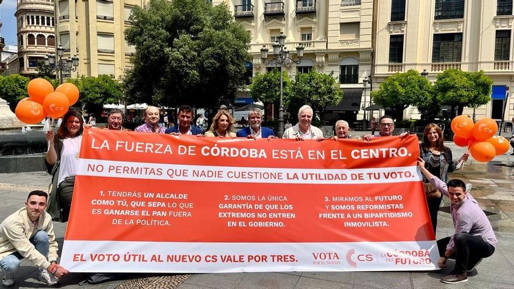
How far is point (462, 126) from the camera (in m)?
4.62
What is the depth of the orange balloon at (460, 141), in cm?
482.8
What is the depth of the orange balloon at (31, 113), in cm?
426.2
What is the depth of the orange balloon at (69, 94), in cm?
454.3
